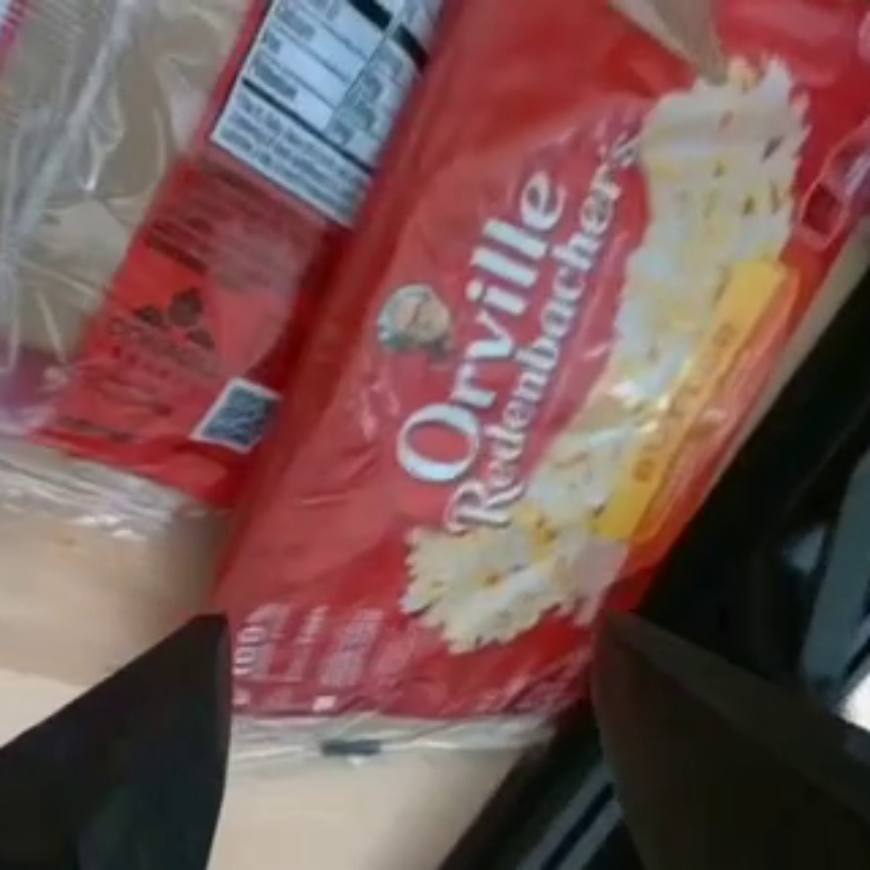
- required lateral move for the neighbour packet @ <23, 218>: Left.
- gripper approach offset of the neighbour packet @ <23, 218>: 0.029 meters.
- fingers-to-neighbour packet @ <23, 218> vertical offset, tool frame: 0.049 meters up.
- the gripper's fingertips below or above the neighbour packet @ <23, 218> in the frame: Below.
